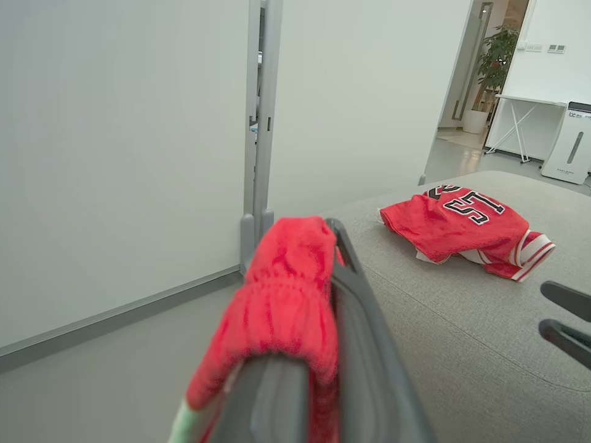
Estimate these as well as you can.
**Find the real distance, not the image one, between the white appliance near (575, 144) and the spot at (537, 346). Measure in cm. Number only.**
298.2

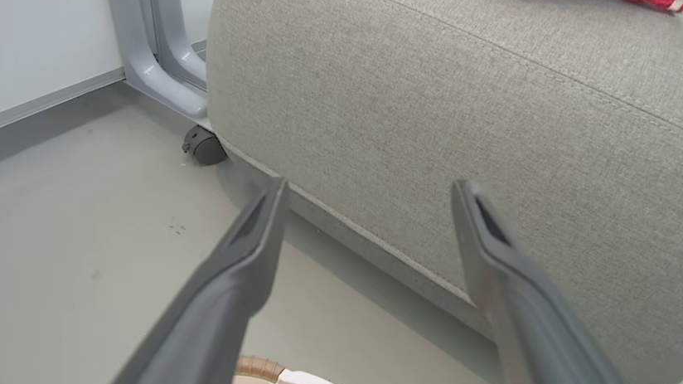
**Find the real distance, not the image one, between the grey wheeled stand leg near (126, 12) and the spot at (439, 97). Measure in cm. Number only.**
46.7

